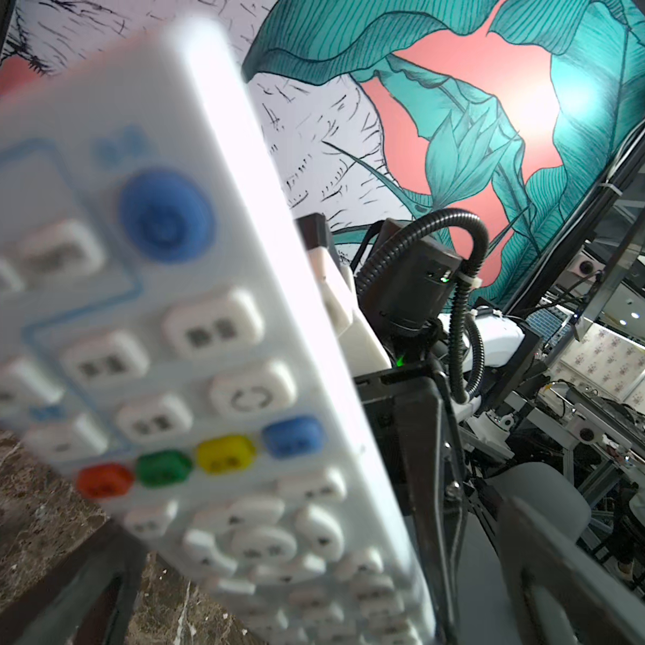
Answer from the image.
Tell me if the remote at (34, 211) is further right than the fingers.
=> No.
